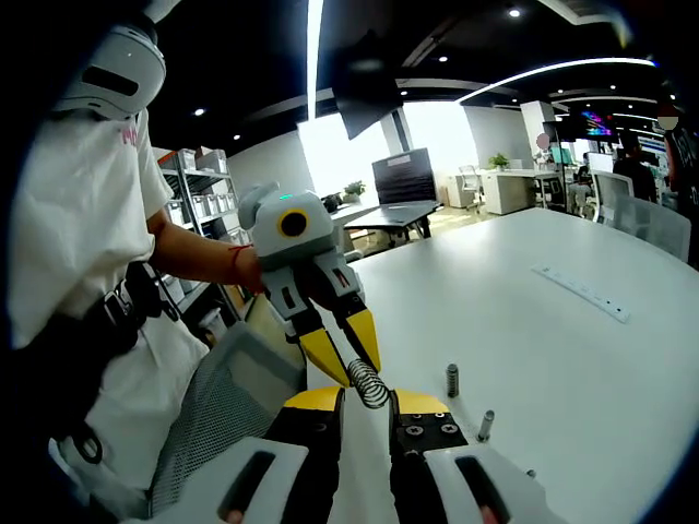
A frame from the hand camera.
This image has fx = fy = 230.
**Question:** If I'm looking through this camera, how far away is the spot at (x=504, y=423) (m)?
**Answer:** around 0.202 m

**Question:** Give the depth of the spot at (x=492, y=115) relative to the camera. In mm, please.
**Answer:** around 3859 mm

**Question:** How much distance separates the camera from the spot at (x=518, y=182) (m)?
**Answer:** around 3.158 m

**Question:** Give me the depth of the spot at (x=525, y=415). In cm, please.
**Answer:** around 19.6 cm

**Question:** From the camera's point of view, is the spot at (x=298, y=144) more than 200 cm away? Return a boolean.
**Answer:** true

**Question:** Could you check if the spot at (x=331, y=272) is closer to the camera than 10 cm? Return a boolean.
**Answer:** false

